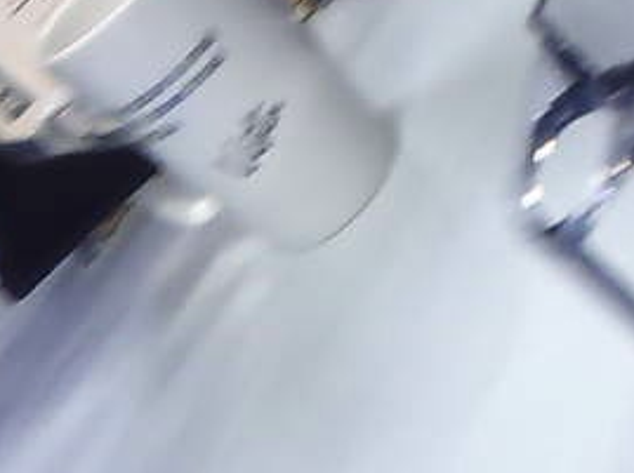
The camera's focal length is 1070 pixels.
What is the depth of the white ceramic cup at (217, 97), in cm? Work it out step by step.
True span ~ 7.2 cm
Edges: (151, 154), (300, 27)
Span in the image = sqrt((300 - 151)**2 + (154 - 27)**2) = 196 px
Depth = focal length * true span / span in the image = 1070 * 7.2 / 196 = 39.3 cm
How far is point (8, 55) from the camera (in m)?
0.56
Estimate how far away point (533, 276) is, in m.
0.33
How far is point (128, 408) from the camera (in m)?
0.43
